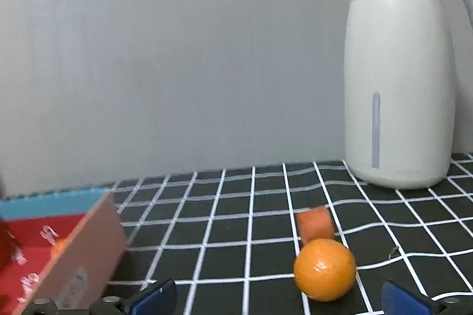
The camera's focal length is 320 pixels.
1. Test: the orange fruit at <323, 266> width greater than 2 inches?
No.
